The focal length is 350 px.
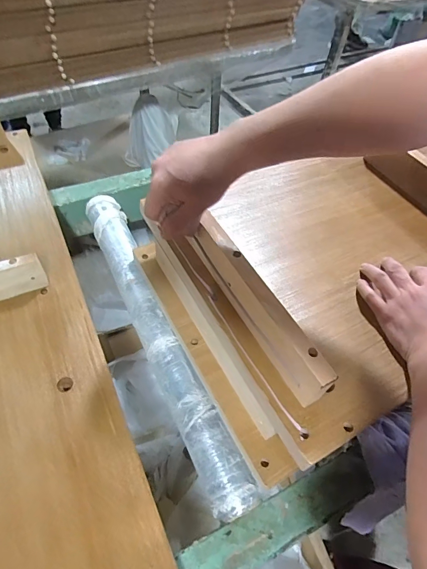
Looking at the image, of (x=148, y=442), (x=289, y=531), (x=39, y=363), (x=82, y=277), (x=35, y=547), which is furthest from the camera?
(x=82, y=277)

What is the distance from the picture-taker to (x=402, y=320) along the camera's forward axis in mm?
396

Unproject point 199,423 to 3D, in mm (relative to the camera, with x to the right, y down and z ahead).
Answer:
(-18, 178, 455)

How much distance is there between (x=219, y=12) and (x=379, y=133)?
1024 millimetres

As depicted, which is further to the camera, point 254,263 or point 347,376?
point 254,263

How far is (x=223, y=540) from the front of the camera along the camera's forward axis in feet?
1.283

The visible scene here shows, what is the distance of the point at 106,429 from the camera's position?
1.378ft

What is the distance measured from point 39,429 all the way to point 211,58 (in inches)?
46.19

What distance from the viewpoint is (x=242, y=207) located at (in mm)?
528

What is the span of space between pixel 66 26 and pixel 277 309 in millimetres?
943

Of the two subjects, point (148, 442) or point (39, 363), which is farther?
point (148, 442)

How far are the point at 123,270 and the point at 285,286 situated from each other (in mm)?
283

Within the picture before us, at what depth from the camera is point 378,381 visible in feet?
1.225

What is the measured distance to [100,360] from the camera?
0.471m

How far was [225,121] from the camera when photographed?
2452mm

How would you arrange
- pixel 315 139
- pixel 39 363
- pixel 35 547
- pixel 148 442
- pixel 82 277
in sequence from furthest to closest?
pixel 82 277 > pixel 148 442 > pixel 39 363 > pixel 35 547 > pixel 315 139

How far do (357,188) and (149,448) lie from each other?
2.351ft

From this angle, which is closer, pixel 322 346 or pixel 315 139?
pixel 315 139

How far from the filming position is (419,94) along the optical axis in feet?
0.890

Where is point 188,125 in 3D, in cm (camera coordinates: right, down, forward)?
(-15.1, -97.6, 217.3)

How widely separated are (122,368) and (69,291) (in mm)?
460

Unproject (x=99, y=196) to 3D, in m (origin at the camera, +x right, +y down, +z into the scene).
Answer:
(-0.222, -0.171, 0.691)

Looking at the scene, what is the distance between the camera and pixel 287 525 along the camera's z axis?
1.323ft
